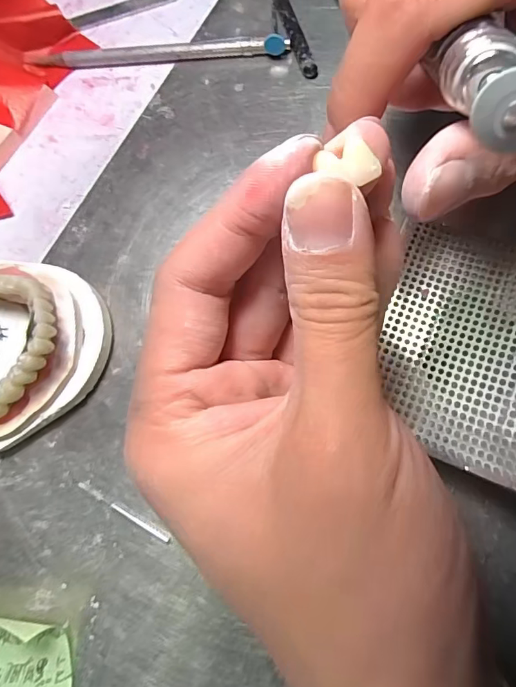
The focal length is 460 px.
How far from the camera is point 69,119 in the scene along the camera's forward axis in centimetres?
24.8

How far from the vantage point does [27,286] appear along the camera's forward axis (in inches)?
7.52

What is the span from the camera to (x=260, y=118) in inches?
8.97

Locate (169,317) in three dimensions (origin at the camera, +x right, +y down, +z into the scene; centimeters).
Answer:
(-1.8, -0.8, 11.1)

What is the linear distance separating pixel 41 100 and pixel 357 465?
253mm

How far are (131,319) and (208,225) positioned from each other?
0.423ft

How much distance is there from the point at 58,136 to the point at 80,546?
0.631 feet

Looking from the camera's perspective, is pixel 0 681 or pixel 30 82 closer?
pixel 0 681

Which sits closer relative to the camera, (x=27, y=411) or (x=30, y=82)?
(x=27, y=411)

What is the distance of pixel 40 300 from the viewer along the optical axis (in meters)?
0.191

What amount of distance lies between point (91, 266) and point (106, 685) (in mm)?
162

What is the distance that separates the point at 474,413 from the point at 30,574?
0.595 ft

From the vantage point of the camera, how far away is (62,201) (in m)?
0.241

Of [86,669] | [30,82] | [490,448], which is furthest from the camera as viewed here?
[30,82]

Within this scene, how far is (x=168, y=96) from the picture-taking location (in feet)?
0.786

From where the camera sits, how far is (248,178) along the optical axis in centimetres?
9.6

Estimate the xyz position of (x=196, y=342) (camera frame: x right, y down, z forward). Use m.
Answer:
(-0.012, -0.002, 0.112)

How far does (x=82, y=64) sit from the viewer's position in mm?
249

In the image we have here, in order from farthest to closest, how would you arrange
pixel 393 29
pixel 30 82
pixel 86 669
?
pixel 30 82
pixel 86 669
pixel 393 29

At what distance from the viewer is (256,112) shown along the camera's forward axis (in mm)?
229

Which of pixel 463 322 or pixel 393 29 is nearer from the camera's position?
pixel 393 29

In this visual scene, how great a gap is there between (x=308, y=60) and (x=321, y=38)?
26mm

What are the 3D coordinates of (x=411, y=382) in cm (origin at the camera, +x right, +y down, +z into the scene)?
(6.6, 1.3, 18.7)
